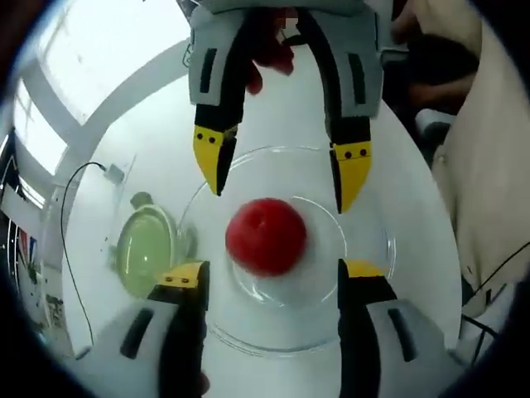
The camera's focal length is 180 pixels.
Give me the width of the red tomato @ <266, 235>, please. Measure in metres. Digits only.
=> 0.063
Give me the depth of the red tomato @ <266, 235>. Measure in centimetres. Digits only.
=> 12.4
